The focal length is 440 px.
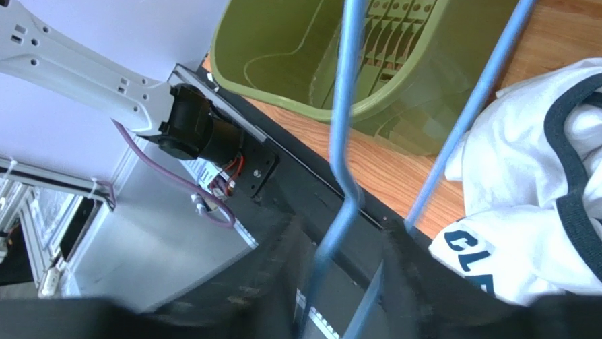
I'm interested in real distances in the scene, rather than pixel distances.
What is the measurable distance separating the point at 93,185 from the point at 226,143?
403 millimetres

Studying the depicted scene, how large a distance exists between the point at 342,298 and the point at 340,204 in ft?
0.356

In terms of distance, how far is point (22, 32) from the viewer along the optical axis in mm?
432

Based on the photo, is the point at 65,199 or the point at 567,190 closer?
the point at 567,190

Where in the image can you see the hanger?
(349, 79)

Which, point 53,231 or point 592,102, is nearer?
point 592,102

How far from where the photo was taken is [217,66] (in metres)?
0.467

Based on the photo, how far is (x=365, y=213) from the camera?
0.490 metres

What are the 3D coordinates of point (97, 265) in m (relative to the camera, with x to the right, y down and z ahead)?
(-0.386, 0.185, 0.870)

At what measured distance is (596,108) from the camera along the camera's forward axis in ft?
0.911

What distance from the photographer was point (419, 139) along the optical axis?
0.388 meters

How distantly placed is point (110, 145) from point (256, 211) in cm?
43.1

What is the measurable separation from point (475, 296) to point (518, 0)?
0.396 meters

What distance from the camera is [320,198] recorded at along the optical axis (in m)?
0.539

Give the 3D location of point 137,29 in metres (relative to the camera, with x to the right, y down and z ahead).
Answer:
(-0.296, -0.256, 0.822)

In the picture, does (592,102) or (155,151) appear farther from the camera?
(155,151)

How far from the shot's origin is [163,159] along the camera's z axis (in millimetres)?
824

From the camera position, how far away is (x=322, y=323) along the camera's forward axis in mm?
480
